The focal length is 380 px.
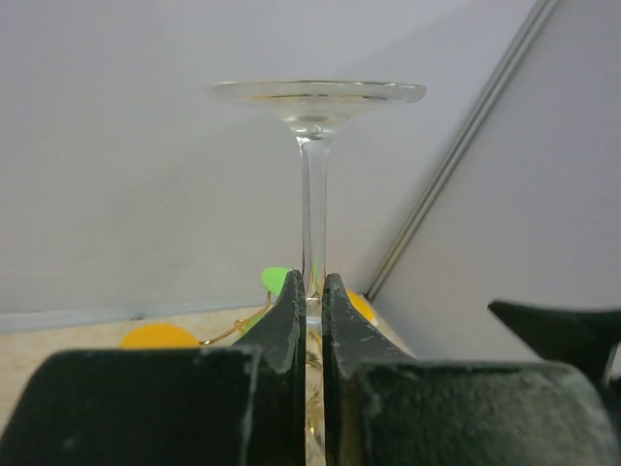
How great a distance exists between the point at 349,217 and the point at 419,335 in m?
0.38

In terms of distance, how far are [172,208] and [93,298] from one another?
217mm

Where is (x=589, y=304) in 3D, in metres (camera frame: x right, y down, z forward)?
(0.530, 0.137, 0.726)

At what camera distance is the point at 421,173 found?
0.94m

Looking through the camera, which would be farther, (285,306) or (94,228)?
(94,228)

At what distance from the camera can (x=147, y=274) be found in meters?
0.69

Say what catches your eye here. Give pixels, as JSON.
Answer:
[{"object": "clear wine glass", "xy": [313, 175]}]

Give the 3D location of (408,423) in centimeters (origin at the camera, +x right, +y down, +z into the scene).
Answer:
(0.7, 1.5, 3.0)

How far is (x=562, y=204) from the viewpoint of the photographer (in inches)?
30.26

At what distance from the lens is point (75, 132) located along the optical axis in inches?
19.47

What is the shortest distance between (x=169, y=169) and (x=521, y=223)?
0.72 metres

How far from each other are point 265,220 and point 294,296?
65.7cm

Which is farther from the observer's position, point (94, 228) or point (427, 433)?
point (94, 228)

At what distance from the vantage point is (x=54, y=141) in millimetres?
488

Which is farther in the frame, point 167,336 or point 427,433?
point 167,336

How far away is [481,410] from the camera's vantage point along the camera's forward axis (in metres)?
0.03

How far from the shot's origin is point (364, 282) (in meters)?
1.10

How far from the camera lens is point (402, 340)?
1.01 meters
